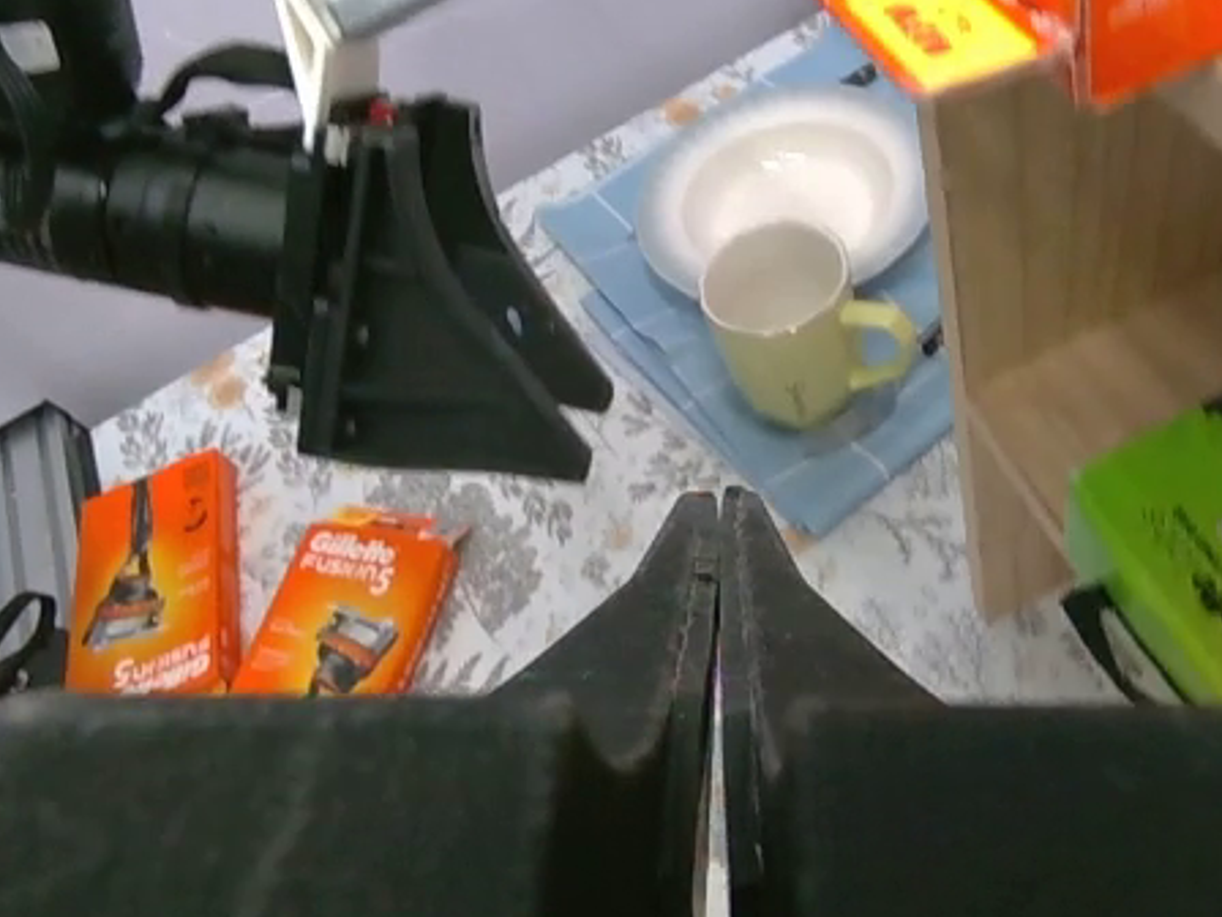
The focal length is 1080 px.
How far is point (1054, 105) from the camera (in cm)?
30.2
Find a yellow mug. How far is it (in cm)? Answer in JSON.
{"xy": [781, 309], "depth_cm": 61.0}
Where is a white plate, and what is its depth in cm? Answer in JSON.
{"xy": [825, 159], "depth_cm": 76.4}
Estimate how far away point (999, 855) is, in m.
0.031
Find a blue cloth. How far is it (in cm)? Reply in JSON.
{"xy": [814, 476], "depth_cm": 62.7}
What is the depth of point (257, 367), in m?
0.799
